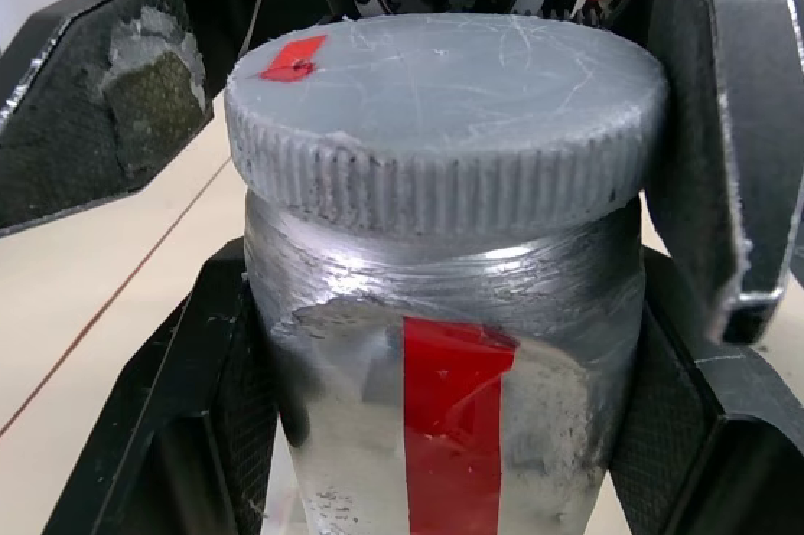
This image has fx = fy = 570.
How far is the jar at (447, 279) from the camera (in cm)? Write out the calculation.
Real size ≈ 4.5 cm
Edge pixels: (248, 279), (643, 279)
Size in the image = 643 − 248 = 395 px
Distance from the camera = focal length × real size / size in the image = 570 × 4.5 / 395 = 6.5 cm
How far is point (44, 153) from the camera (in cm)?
6.3
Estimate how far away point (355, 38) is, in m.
0.071
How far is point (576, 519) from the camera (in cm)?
7.5
